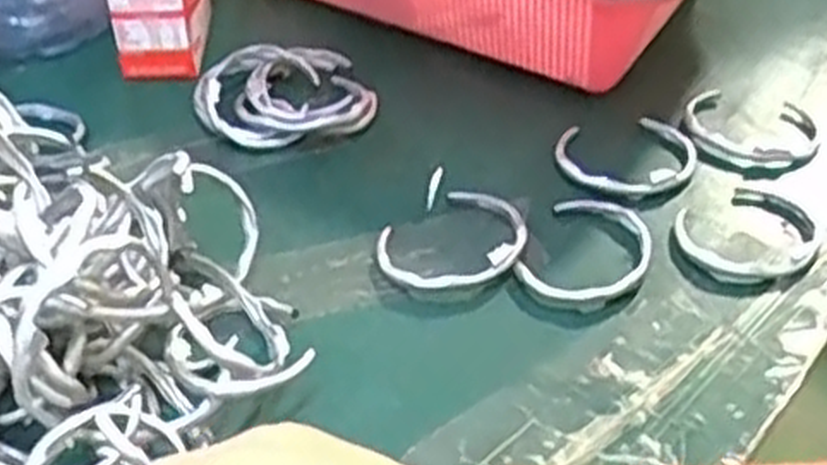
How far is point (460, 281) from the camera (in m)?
0.45
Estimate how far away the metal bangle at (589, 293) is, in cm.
45.3
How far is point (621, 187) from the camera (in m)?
0.50
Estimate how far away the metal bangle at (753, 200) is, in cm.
46.0
